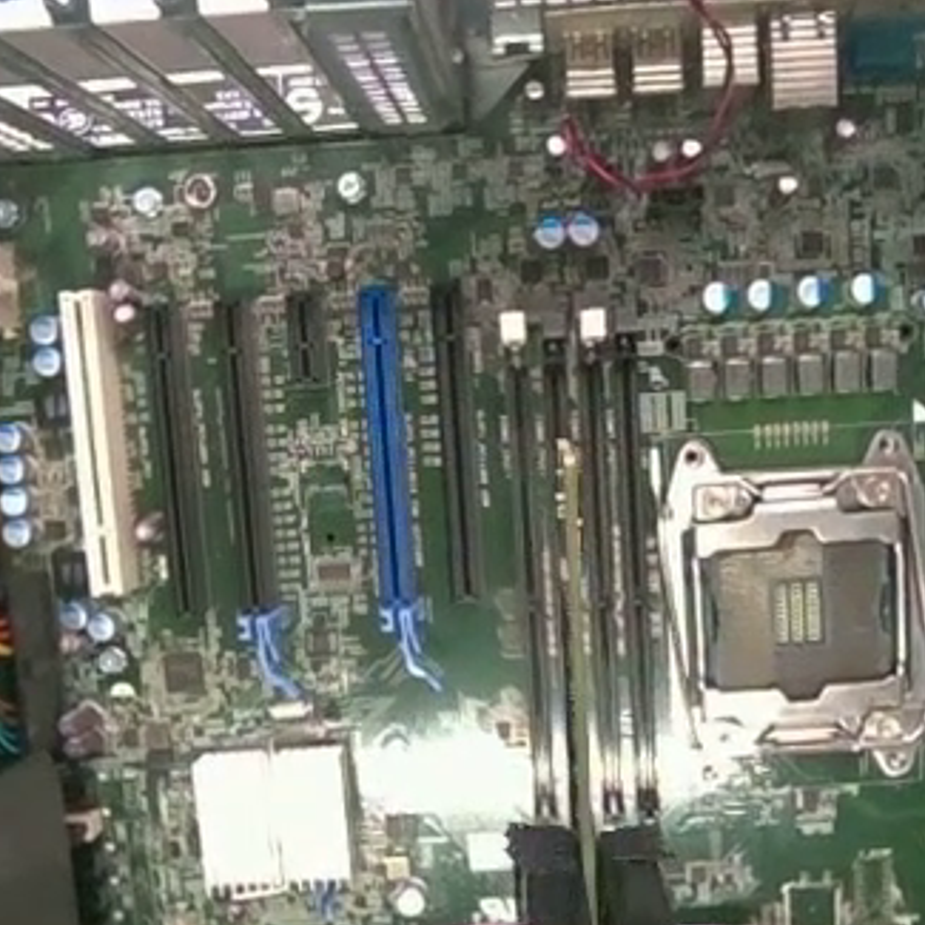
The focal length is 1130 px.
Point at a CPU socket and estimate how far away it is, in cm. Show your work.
Location: (806, 647)
Edge pixels: (795, 471), (807, 750)
Size in pixels = sqrt((807 - 795)^2 + (750 - 471)^2) = 279 px
Actual size: about 8.3 cm
Distance = focal length * actual size / size in pixels = 1130 * 8.3 / 279 = 33.6 cm
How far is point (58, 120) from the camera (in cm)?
28.1
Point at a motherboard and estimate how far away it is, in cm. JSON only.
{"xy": [471, 493], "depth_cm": 32.6}
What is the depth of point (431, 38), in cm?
23.7
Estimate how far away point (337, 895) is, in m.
0.34
